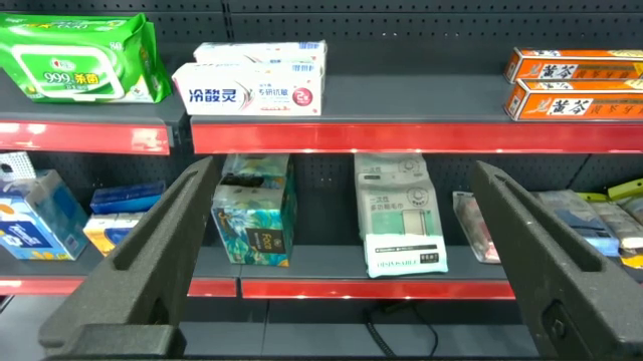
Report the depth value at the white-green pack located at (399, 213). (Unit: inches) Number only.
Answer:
28.6
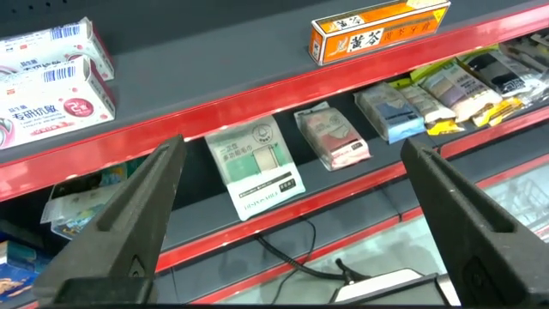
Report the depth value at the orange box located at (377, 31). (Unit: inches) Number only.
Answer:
14.0
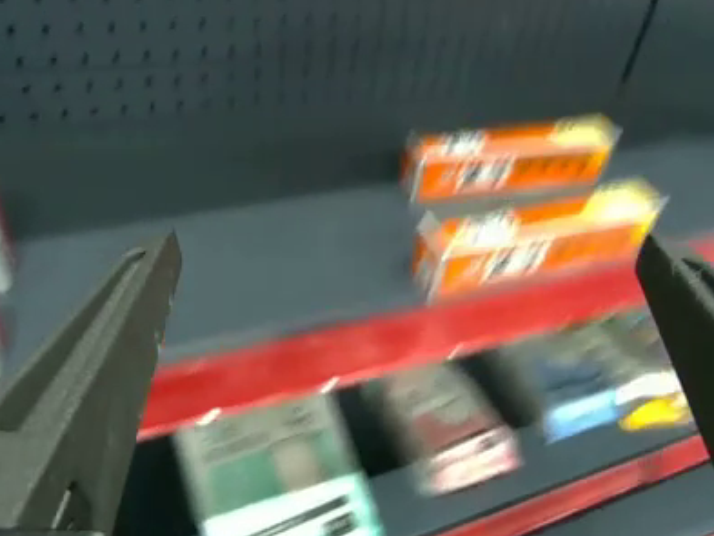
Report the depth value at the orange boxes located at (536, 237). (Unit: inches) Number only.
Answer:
15.9
